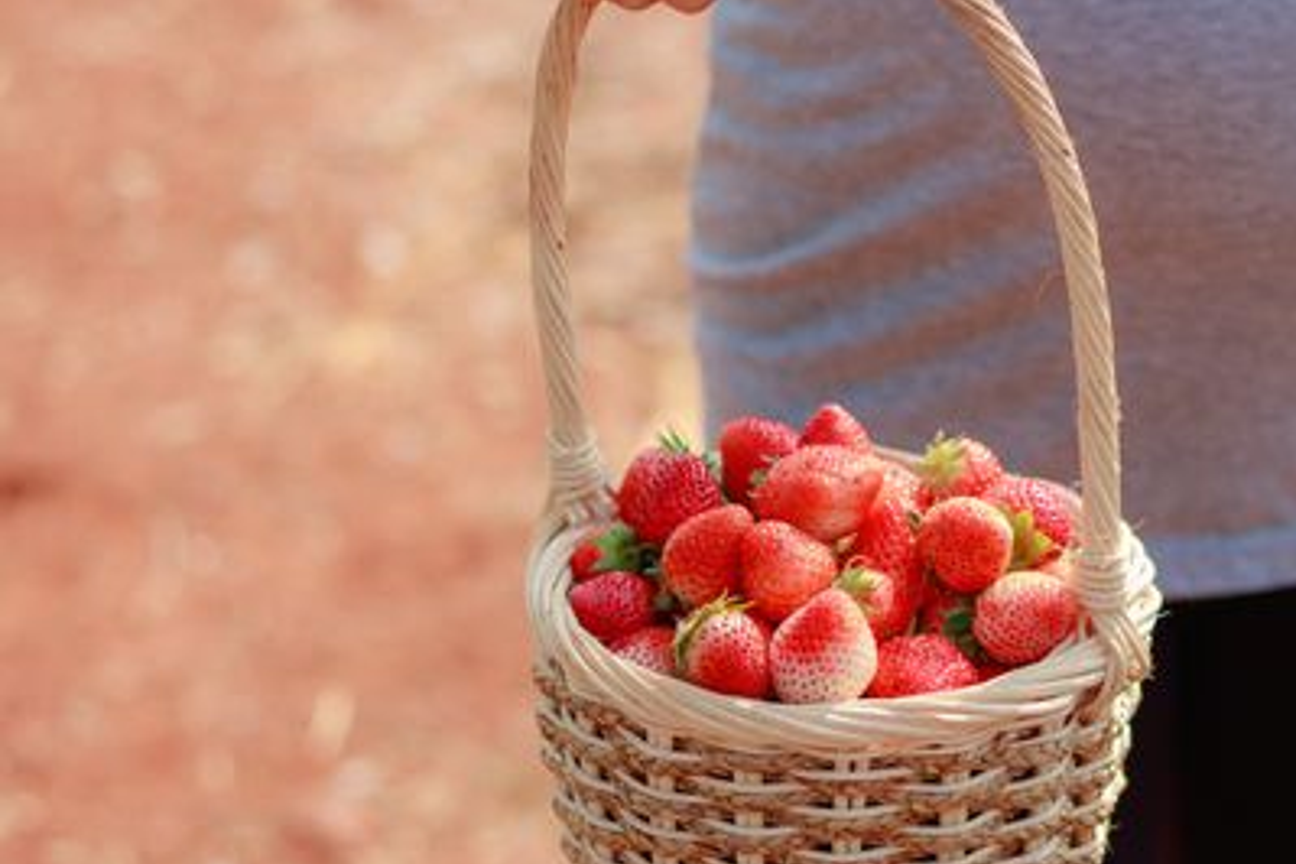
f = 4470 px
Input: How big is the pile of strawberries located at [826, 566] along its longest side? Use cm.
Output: 14.5 cm
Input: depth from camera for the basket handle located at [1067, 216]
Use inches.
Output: 49.7 in
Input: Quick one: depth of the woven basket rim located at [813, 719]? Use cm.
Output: 123.7 cm
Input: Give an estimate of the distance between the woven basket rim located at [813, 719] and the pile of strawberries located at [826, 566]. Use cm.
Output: 8.5 cm
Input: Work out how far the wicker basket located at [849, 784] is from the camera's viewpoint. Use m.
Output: 1.258 m
